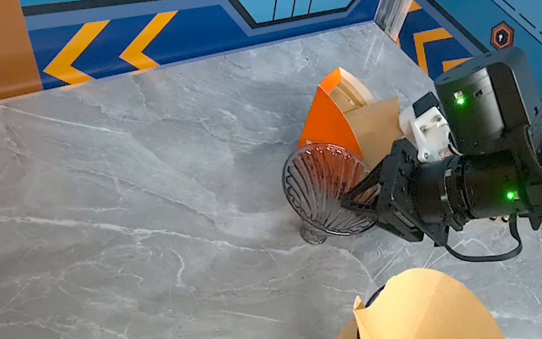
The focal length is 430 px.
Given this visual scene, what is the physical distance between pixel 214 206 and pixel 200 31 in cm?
27.2

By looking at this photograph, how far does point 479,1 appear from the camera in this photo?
2.342 ft

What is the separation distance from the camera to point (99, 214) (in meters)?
0.484

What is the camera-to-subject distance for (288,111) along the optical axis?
0.631 meters

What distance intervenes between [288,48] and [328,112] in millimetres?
260

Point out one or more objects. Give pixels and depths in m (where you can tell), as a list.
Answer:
- glass dripper [318, 189]
- orange holder [321, 112]: 0.499 m

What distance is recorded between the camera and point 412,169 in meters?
0.401

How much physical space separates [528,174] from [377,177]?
163 millimetres

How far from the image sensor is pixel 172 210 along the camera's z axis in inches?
19.68

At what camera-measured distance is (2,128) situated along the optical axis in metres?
0.532

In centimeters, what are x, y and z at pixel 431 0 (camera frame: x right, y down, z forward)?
(30.0, -29.2, 79.2)

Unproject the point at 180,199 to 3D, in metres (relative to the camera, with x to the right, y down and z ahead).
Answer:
(-0.091, 0.033, 0.509)

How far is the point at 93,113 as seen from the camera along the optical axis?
1.858 ft

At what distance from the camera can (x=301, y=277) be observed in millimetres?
469

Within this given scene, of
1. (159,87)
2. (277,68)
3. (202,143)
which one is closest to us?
(202,143)

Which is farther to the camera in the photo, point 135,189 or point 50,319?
point 135,189

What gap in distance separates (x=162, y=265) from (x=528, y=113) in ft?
1.174

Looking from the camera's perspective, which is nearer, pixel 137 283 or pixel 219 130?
pixel 137 283
